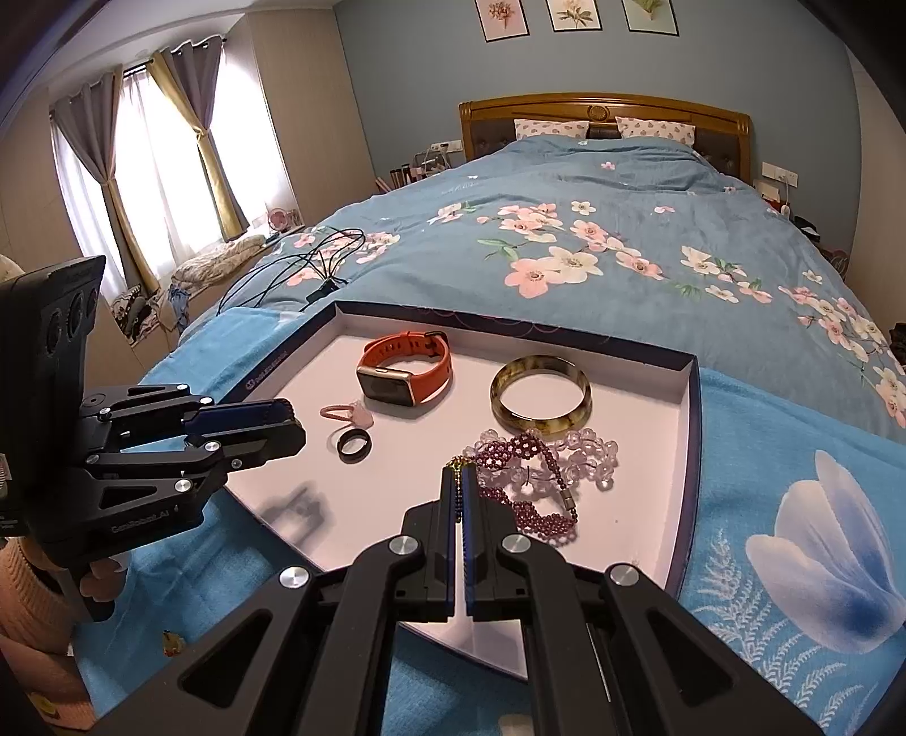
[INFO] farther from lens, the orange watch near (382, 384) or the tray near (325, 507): the orange watch
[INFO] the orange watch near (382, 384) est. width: 6.3 centimetres
